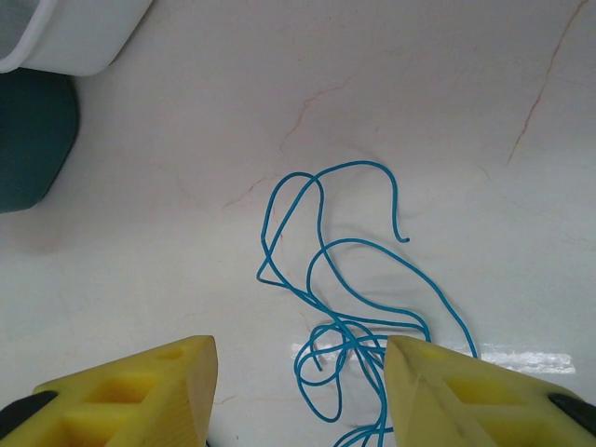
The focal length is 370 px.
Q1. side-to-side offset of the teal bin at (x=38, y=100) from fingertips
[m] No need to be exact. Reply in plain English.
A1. Relative to the jaws, the side-to-side position of the teal bin at (x=38, y=100) is 0.19 m left.

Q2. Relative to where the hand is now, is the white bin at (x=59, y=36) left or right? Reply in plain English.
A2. Measured against the claw, the white bin at (x=59, y=36) lies left.

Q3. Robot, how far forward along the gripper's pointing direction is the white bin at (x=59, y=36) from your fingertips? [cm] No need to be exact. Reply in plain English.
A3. The forward offset of the white bin at (x=59, y=36) from the gripper's fingertips along the tool axis is 16 cm.

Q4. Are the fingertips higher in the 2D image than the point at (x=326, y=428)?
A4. Yes.

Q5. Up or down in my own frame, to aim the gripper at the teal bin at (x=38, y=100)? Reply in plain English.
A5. In the gripper's own frame, pointing straight at the teal bin at (x=38, y=100) requires the gripper to move up.

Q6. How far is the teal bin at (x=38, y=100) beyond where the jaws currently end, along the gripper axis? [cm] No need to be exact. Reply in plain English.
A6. Ignoring sideways offset, the teal bin at (x=38, y=100) is ahead of the fingertips along the gripper's axis by 20 cm.

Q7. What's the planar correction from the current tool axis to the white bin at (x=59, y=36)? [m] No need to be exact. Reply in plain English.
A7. The sideways and vertical offset from the gripper's axis to the white bin at (x=59, y=36) is 0.14 m left and 0.07 m up.

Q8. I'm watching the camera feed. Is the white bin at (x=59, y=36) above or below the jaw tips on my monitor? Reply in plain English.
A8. In the shot, the white bin at (x=59, y=36) is above the jaw tips.

